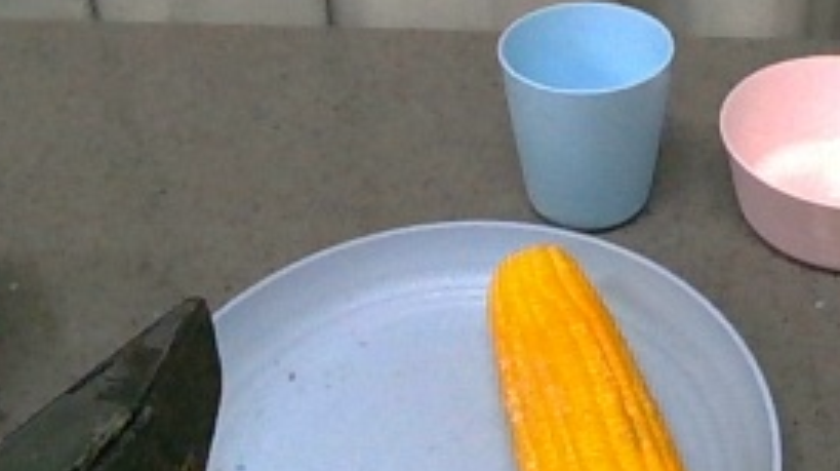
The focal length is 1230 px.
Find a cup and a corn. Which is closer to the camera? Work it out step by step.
Cup: at (589, 109), depth ≈ 51.3 cm
Corn: at (598, 438), depth ≈ 38.9 cm
Comparison: 38.9 < 51.3
Closer: corn
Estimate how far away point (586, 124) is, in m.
0.518
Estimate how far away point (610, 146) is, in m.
0.527
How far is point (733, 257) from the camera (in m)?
0.543
